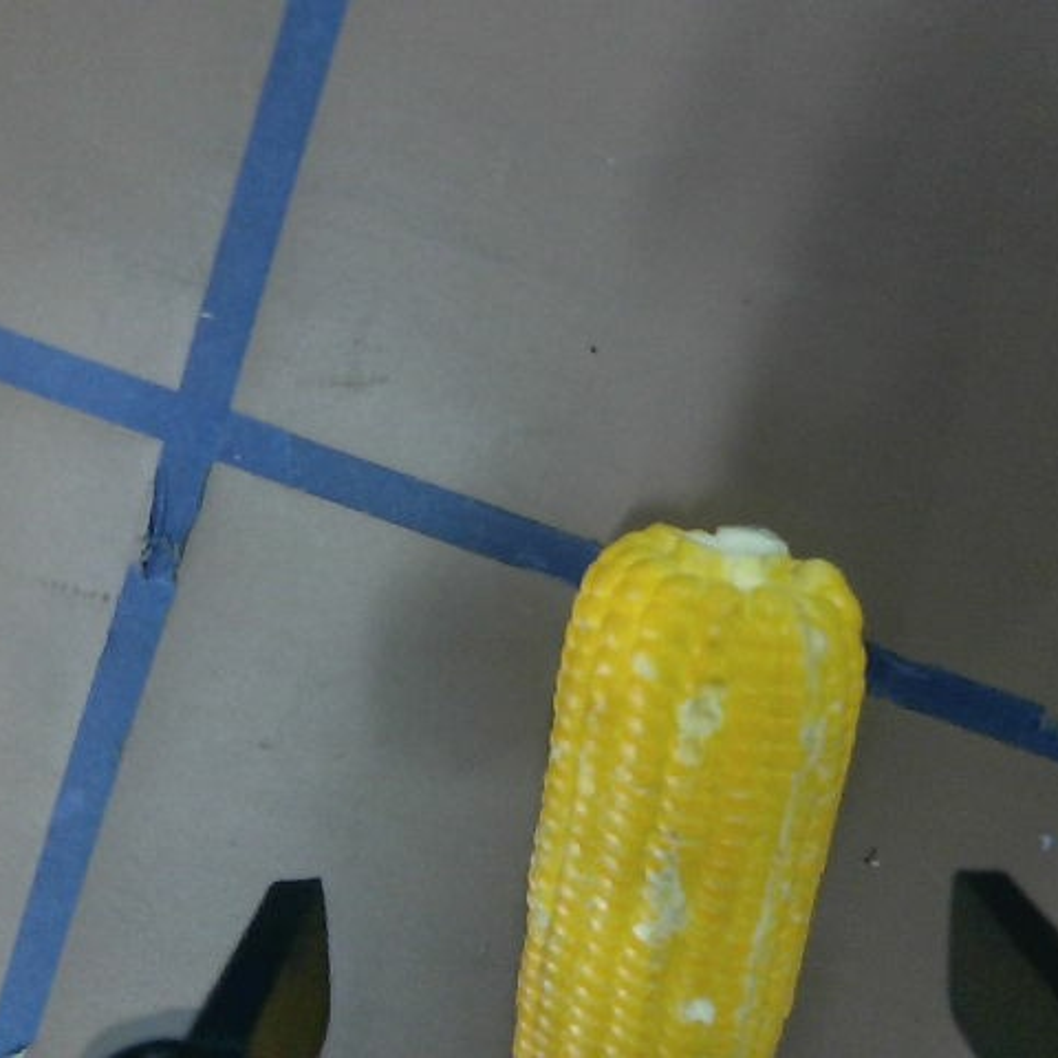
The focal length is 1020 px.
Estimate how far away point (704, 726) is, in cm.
15.6
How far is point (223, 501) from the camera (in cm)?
19.9
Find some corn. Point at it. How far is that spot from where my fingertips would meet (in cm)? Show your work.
Where the fingertips would meet: at (629, 898), depth ≈ 16.0 cm
Corn: at (699, 794), depth ≈ 15.8 cm
Ahead = object depth − fingertip depth = 15.8 − 16.0 = -0.2 cm
Right of the fingertips ≈ 1.1 cm
Down from the fingertips ≈ -1.7 cm
Total distance = √(ahead² + right² + down²) = √((-0.2)² + 1.1² + (-1.7)²) = 2.0 cm
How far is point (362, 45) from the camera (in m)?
0.181
